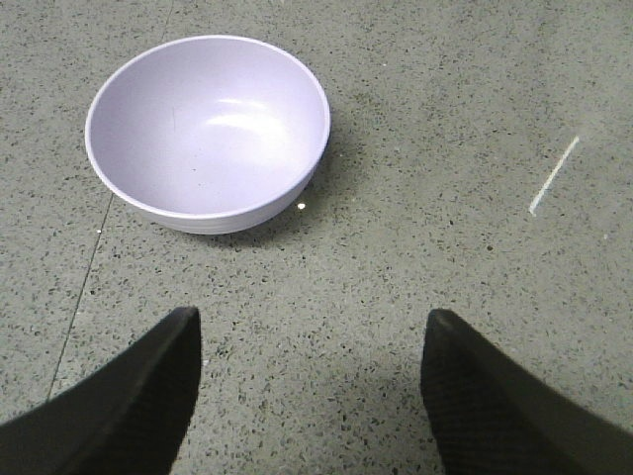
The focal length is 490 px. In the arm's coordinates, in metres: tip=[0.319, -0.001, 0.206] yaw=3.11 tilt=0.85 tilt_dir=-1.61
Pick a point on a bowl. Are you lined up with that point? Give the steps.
Bowl: at (208, 131)
Going straight down, the gripper lands at: (308, 414)
Gap right in the image ~ -0.069 m
Gap up in the image ~ 0.175 m
Image right, in the arm's axes = (cos(yaw), sin(yaw)) = (cos(3.11), sin(3.11)) = (-1.000, 0.032)
Image up, in the arm's axes = (-sin(yaw), cos(yaw)) = (-0.032, -1.000)
Move = gap right * image right + gap up * image up = -0.069 * (-1.000, 0.032) + 0.175 * (-0.032, -1.000) = (0.063, -0.177) m
Target = tip + move = (0.319, -0.001) + (0.063, -0.177) = (0.382, -0.178) m
Distance to move = sqrt(0.063**2 + (-0.177)**2) = 0.188 m
Lined up (within 0.02 m)? 0.188 >= 0.02, so no
